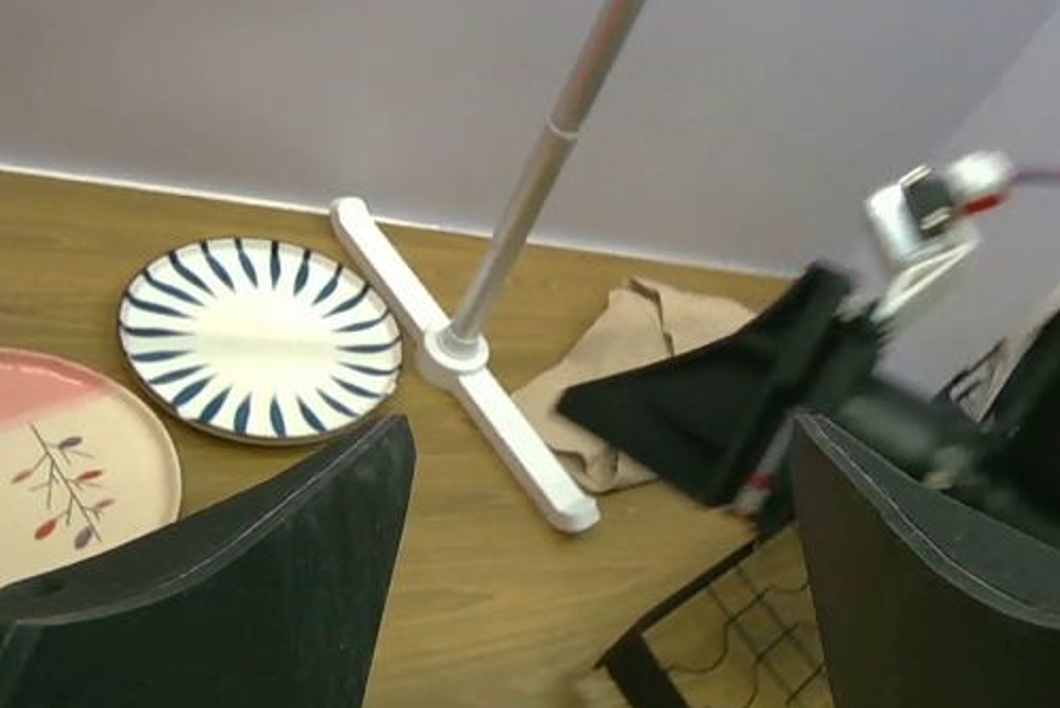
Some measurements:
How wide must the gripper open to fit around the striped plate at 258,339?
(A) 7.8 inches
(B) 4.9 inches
(A)
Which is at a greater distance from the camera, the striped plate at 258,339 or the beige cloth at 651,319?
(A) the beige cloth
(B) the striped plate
(A)
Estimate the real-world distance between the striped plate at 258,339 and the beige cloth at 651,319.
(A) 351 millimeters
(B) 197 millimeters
(A)
